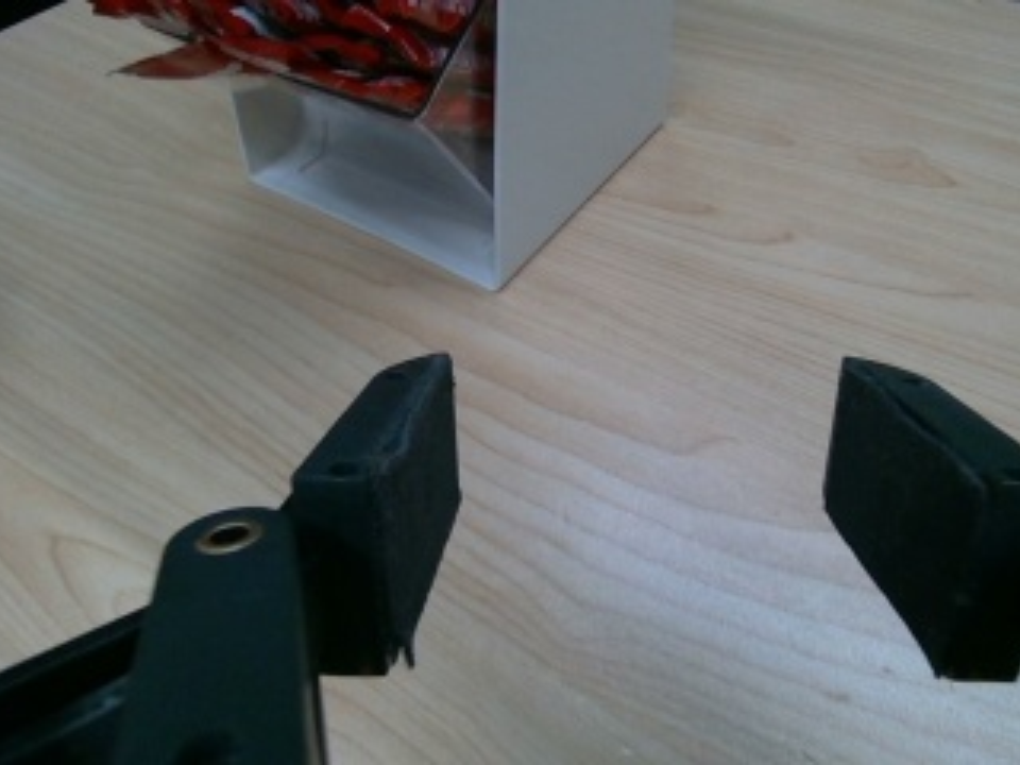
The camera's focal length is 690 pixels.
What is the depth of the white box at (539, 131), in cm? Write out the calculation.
True size: about 15.8 cm
Edges: (311, 206), (668, 89)
Apparent size = sqrt((668 - 311)^2 + (206 - 89)^2) = 376 px
Depth = focal length * true size / apparent size = 690 * 15.8 / 376 = 29.0 cm
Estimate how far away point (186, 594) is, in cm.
6.1
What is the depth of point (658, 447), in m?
0.210
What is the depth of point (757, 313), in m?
0.241
